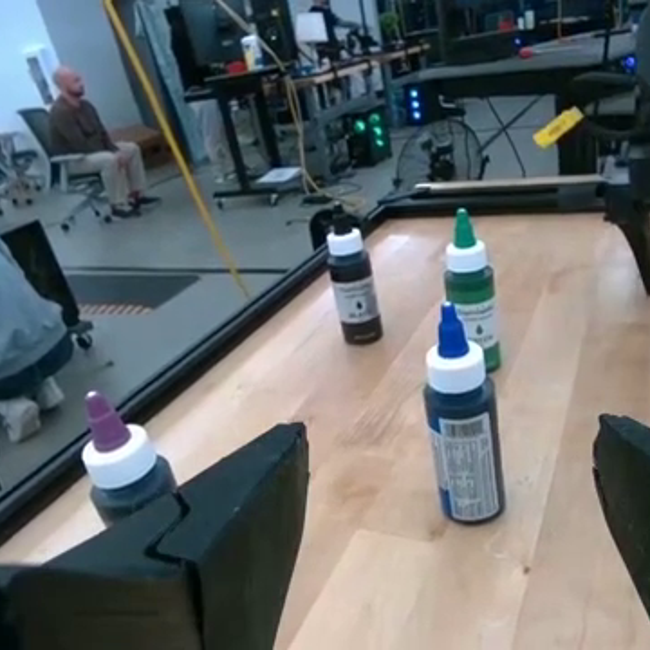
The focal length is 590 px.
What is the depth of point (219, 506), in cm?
7.1
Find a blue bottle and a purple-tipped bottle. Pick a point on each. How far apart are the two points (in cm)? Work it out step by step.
Blue bottle: pixel (457, 390), depth ≈ 27.1 cm
Purple-tipped bottle: pixel (129, 470), depth ≈ 24.9 cm
Difference across the image ≈ 14.6 cm
Depth difference = 27.1 − 24.9 = 2.2 cm
Straight-line distance = √(difference across the image² + depth difference²) = √(14.6² + 2.2²) = 14.8 cm
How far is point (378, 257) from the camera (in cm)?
68.9
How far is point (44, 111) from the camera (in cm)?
428.3
